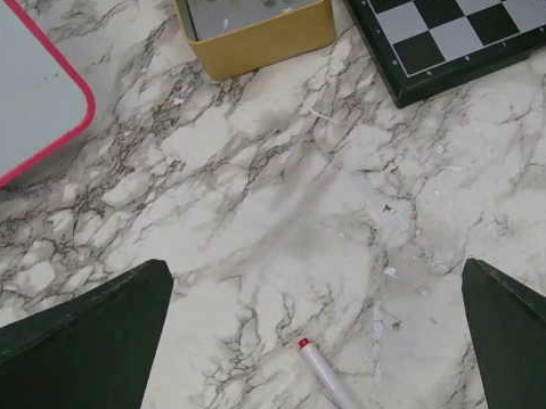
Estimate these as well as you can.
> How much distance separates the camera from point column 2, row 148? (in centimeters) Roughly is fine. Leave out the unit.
39
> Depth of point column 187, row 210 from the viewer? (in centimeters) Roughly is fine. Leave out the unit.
39
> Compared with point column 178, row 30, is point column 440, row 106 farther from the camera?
No.
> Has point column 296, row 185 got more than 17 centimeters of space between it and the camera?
Yes.
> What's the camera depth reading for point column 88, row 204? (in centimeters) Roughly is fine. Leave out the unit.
41
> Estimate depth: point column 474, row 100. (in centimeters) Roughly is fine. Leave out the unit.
37
